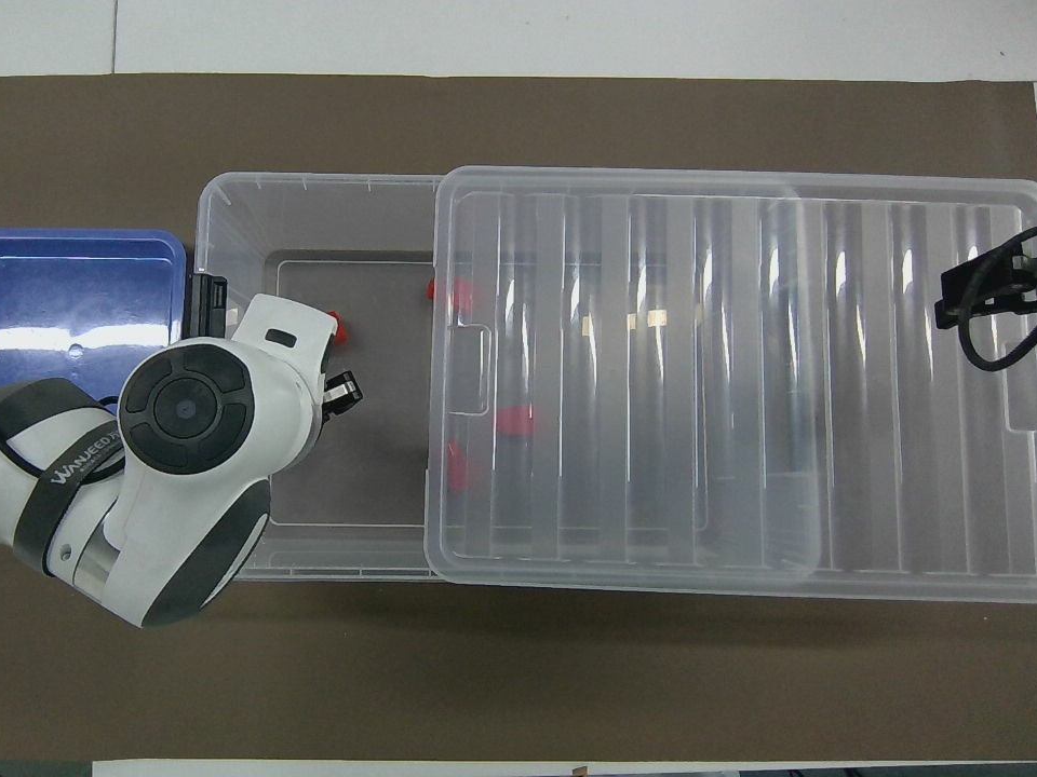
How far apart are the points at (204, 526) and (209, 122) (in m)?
0.632
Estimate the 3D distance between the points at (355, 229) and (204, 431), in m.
0.541
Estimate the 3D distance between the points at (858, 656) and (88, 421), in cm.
82.6
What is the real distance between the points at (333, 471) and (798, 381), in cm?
48.8
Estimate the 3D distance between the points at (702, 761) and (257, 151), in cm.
86.3
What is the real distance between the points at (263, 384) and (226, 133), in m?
0.592
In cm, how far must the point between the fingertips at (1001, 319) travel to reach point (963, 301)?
9.7
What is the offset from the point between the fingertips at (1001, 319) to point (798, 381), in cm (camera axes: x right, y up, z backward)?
-8.3, -4.5, -13.4
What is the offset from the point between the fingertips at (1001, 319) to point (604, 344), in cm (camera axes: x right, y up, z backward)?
-26.4, -1.1, -13.3
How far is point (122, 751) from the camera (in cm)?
81.2
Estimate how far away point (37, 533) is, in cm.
42.0
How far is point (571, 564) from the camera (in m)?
0.664
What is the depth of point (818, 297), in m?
0.689
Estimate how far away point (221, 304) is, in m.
0.699
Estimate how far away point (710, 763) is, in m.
0.812
